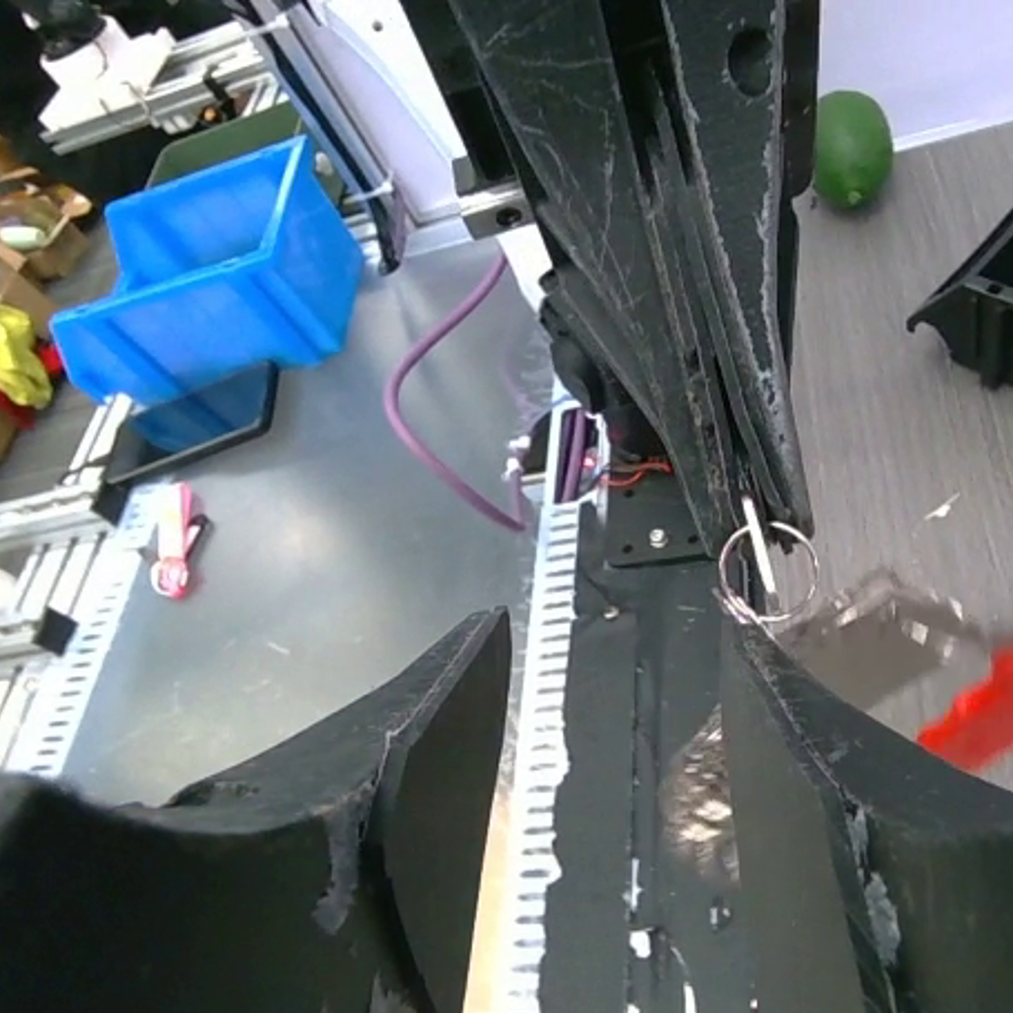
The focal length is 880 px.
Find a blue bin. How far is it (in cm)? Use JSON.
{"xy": [239, 261], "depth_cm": 63.0}
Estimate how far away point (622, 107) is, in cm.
13.2
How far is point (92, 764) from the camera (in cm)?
57.0
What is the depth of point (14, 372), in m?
2.228
